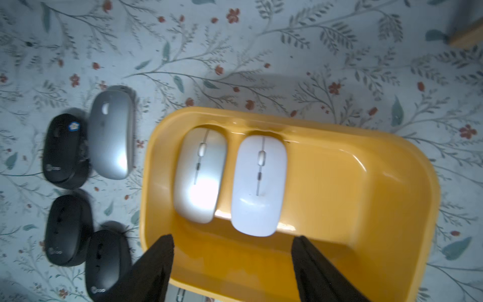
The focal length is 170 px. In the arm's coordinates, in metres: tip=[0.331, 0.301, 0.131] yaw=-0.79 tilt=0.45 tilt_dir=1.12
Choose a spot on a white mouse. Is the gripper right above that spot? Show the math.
White mouse: at (260, 169)
Where the gripper would land: (248, 193)
Error right in the picture: about 0.013 m
Error up in the picture: about 0.025 m
Picture right, in the arm's axes = (cos(yaw), sin(yaw)) = (cos(-0.79), sin(-0.79)) = (0.704, -0.710)
Picture up, in the arm's axes = (-sin(yaw), cos(yaw)) = (0.710, 0.704)
Move = error right * picture right + error up * picture up = 0.013 * (0.704, -0.710) + 0.025 * (0.710, 0.704) = (0.027, 0.008) m
Target = tip + move = (0.331, 0.301) + (0.027, 0.008) = (0.358, 0.309) m
Length of the move = sqrt(0.027^2 + 0.008^2) = 0.028 m
Lined up (within 0.02 m)? 0.028 >= 0.02, so no
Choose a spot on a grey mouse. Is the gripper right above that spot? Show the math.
Grey mouse: at (111, 118)
Where the gripper would land: (248, 193)
Error right in the picture: about -0.179 m
Error up in the picture: about 0.078 m
Picture right, in the arm's axes = (cos(yaw), sin(yaw)) = (cos(-0.79), sin(-0.79)) = (0.704, -0.710)
Picture up, in the arm's axes = (-sin(yaw), cos(yaw)) = (0.710, 0.704)
Move = error right * picture right + error up * picture up = -0.179 * (0.704, -0.710) + 0.078 * (0.710, 0.704) = (-0.071, 0.182) m
Target = tip + move = (0.331, 0.301) + (-0.071, 0.182) = (0.260, 0.483) m
Length of the move = sqrt((-0.071)^2 + 0.182^2) = 0.195 m
Lined up (within 0.02 m)? 0.195 >= 0.02, so no
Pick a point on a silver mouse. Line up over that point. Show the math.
Silver mouse: at (203, 147)
Where the gripper would land: (248, 193)
Error right in the picture: about -0.051 m
Error up in the picture: about 0.046 m
Picture right, in the arm's axes = (cos(yaw), sin(yaw)) = (cos(-0.79), sin(-0.79)) = (0.704, -0.710)
Picture up, in the arm's axes = (-sin(yaw), cos(yaw)) = (0.710, 0.704)
Move = error right * picture right + error up * picture up = -0.051 * (0.704, -0.710) + 0.046 * (0.710, 0.704) = (-0.003, 0.069) m
Target = tip + move = (0.331, 0.301) + (-0.003, 0.069) = (0.328, 0.370) m
Length of the move = sqrt((-0.003)^2 + 0.069^2) = 0.069 m
Lined up already (within 0.02 m)? 0.069 >= 0.02, so no
